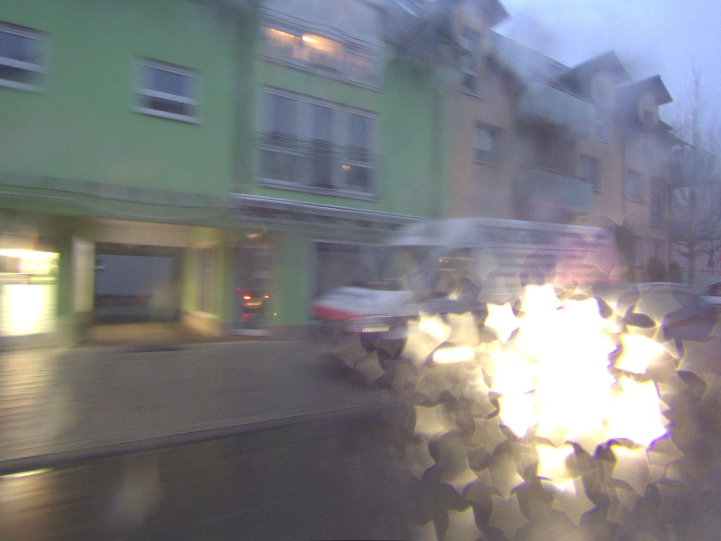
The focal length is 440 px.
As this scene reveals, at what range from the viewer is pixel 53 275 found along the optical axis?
8.98 meters

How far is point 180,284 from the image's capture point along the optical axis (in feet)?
51.4

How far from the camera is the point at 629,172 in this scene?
19.9 m

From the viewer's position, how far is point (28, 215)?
27.2 ft

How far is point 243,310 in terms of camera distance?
422 inches

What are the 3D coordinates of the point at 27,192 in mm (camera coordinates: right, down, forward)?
(-5854, -1308, 7815)

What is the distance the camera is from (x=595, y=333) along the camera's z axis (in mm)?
4235

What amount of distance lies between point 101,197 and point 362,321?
5743 mm

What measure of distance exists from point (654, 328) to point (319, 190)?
763cm

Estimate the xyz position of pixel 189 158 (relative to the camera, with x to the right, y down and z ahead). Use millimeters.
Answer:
(-3533, -2212, 9197)

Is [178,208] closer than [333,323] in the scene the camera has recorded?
No

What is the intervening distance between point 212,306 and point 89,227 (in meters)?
5.54

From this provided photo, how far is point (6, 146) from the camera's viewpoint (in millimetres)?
7738

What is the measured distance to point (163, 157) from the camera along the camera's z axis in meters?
8.93

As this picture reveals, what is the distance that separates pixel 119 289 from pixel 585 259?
25624 mm

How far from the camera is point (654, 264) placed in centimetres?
1897

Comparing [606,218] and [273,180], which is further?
[606,218]

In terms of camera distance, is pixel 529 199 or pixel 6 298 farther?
pixel 529 199

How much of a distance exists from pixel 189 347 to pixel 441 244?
5.20m

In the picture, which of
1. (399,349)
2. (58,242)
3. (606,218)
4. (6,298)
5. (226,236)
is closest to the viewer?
(399,349)

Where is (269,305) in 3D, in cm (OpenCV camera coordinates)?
(-209, 78, 1017)

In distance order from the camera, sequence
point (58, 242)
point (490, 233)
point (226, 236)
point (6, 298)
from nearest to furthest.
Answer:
point (490, 233) < point (6, 298) < point (58, 242) < point (226, 236)

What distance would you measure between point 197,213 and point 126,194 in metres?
1.33
